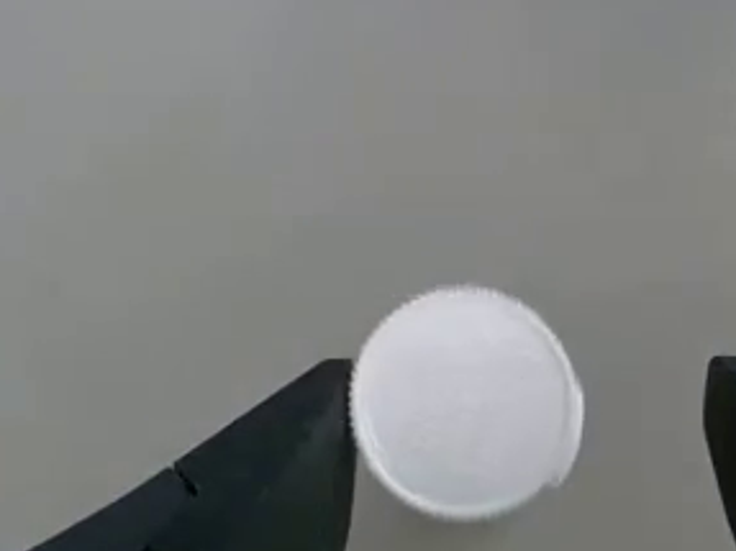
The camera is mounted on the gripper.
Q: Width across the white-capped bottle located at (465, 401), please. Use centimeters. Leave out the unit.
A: 2.6
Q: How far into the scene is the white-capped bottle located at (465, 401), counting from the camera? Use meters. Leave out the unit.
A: 0.096
